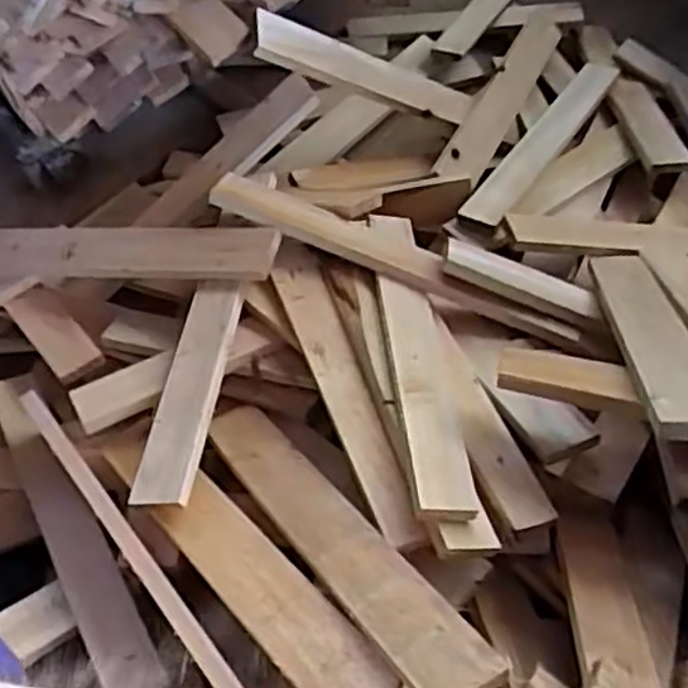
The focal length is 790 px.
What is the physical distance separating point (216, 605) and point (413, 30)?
141.9cm

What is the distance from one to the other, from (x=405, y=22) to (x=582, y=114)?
1.676 ft

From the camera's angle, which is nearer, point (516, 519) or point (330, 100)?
point (516, 519)

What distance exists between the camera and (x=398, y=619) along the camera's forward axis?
724 millimetres

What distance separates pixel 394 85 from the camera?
131.4 cm

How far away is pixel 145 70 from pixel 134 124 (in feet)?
1.126

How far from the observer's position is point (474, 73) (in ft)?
5.378

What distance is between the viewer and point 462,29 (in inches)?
68.23

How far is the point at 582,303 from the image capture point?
1055 millimetres

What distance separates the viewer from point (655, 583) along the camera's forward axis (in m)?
0.869

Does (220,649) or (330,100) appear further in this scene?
(330,100)

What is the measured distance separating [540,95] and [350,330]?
0.782 m

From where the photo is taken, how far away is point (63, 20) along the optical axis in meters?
1.131

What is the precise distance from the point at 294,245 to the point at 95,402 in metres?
0.338

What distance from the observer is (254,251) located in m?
1.087

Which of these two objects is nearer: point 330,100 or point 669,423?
point 669,423

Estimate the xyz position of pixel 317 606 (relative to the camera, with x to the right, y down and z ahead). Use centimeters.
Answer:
(-2.6, 25.7, 77.2)

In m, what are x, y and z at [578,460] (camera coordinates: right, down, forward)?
(0.269, 0.133, 0.901)

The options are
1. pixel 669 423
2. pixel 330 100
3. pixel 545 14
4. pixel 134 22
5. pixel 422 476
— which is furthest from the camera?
pixel 545 14

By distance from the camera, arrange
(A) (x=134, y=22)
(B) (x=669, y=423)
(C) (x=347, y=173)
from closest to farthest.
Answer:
1. (B) (x=669, y=423)
2. (A) (x=134, y=22)
3. (C) (x=347, y=173)

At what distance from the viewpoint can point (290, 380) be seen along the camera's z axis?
1.059 meters

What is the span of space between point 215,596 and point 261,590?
0.160 feet

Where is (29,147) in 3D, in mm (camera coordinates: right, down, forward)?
(-526, -330, 1334)
